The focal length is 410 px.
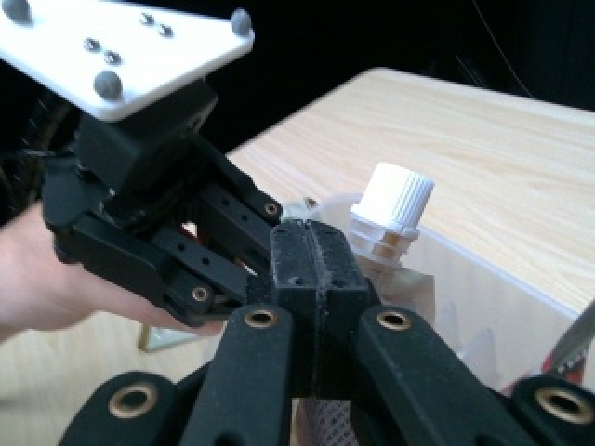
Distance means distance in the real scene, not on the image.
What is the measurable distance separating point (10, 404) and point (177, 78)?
0.364 metres

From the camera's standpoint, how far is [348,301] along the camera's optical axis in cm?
7.7

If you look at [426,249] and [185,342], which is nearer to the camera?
[426,249]

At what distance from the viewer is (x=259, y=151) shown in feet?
1.703

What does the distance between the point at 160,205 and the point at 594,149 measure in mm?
373

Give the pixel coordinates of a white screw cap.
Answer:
[395,199]

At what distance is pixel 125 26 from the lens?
4.38 inches

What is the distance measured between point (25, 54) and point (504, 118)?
0.437 m

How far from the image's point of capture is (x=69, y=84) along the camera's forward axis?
0.309 feet

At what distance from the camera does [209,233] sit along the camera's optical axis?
17.5 centimetres

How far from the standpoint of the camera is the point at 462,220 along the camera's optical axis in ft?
1.127

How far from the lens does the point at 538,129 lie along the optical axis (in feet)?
1.310

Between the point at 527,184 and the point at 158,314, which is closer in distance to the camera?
the point at 158,314

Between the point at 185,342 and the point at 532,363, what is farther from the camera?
the point at 185,342

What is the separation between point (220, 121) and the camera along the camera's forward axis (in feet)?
3.510

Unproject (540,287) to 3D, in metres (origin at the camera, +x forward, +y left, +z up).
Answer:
(0.283, -0.161, -0.043)

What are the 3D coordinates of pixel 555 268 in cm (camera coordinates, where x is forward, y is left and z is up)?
(29.0, -17.5, -3.1)

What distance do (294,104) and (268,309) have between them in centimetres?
114.2
